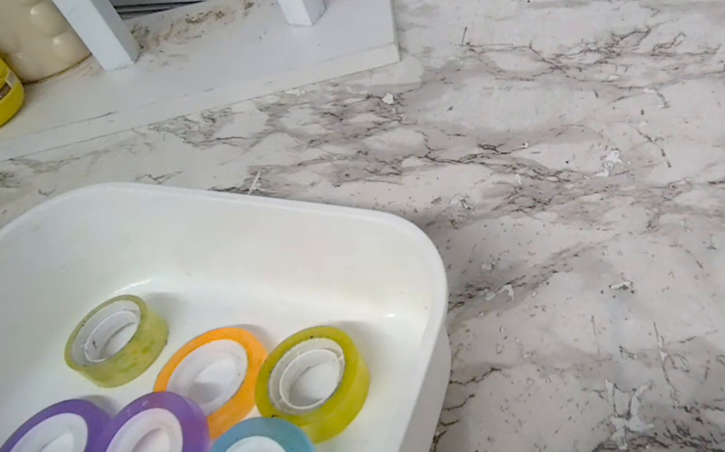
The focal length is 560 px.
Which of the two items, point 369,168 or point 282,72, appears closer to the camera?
point 369,168

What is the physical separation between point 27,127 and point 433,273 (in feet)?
1.292

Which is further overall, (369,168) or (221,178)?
(221,178)

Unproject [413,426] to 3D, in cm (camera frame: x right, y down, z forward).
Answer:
(1.9, 6.6, 20.2)

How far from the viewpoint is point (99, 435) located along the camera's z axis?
0.318 meters

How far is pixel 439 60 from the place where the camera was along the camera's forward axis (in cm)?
43.6

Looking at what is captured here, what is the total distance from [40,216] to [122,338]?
7.2cm

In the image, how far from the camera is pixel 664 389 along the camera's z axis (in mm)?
229

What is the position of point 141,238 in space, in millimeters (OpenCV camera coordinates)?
(-114, 5, 356)

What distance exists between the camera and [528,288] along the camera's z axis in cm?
28.5

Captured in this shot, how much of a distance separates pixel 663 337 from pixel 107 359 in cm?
27.8

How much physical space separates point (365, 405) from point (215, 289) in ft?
0.402

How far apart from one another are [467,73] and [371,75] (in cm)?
7.7

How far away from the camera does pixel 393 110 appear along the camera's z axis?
41.4cm

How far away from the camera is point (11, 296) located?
34.5 centimetres

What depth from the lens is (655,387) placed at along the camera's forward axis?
0.230m

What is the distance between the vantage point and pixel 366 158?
0.391m

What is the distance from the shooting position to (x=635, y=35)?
1.264ft

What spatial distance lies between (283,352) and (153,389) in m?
0.079

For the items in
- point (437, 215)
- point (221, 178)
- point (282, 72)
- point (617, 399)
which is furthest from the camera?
point (282, 72)

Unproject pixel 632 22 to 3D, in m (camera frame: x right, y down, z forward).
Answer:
(0.209, -0.149, 0.396)

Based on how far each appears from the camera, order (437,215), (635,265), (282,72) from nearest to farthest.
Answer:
(635,265) < (437,215) < (282,72)

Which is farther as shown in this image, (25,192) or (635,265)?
(25,192)
